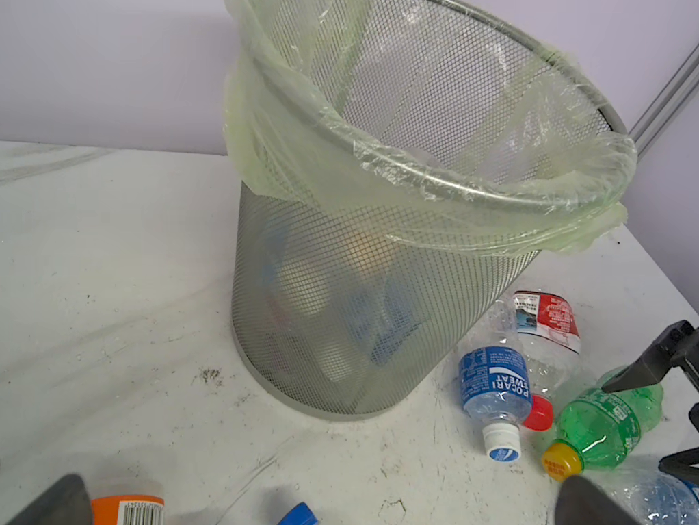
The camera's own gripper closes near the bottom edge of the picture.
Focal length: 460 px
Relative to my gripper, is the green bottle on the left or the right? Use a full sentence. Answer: Aligning the TCP with the green bottle requires a shift to the right.
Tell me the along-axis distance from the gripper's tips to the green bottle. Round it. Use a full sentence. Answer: The approach depth from the fingertips to the green bottle is about 25 centimeters.
